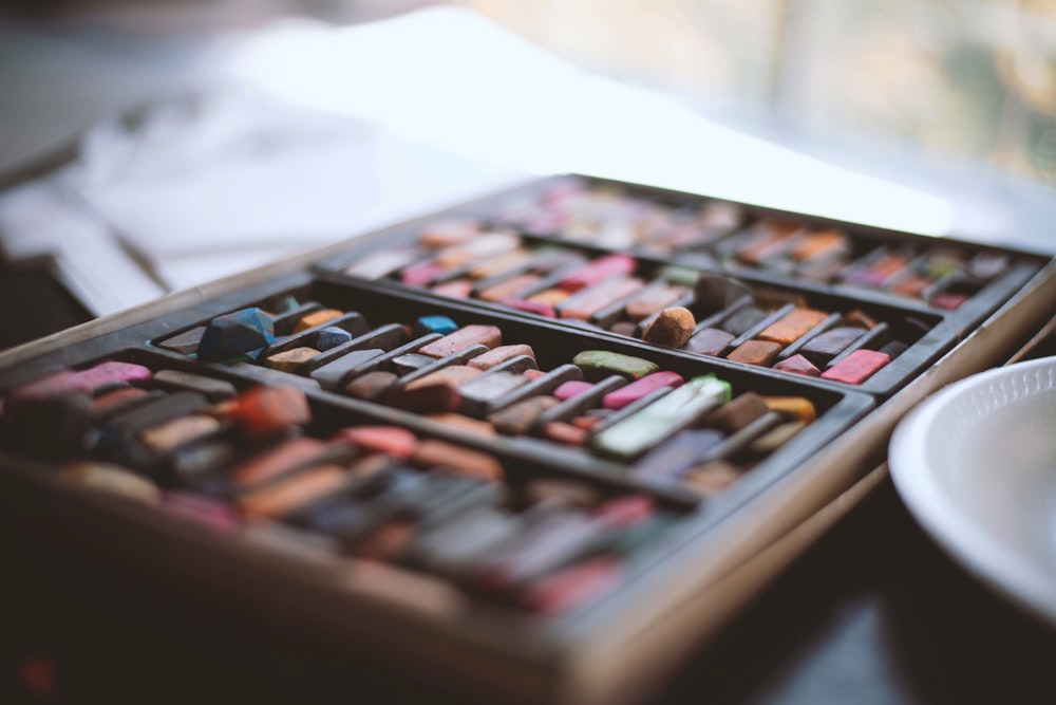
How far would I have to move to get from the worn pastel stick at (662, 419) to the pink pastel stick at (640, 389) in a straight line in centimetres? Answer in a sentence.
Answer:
Taking depth into account, the worn pastel stick at (662, 419) and the pink pastel stick at (640, 389) are 2.7 centimeters apart.
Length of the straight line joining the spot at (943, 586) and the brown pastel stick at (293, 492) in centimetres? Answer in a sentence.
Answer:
The vector from the spot at (943, 586) to the brown pastel stick at (293, 492) has a length of 20.0 centimeters.
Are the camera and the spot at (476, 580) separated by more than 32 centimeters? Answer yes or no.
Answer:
yes
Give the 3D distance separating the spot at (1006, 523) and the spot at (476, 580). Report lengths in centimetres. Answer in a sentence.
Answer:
The spot at (1006, 523) and the spot at (476, 580) are 16.5 centimeters apart.
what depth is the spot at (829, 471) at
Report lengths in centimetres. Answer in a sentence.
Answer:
The range from the camera to the spot at (829, 471) is 48.3 centimeters.
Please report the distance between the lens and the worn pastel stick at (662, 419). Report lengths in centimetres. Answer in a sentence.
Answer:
Measured from the camera, the worn pastel stick at (662, 419) is 52.2 centimeters away.
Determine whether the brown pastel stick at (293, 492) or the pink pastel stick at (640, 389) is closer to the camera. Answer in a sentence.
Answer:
Of the brown pastel stick at (293, 492) and the pink pastel stick at (640, 389), nearest the camera position is the brown pastel stick.
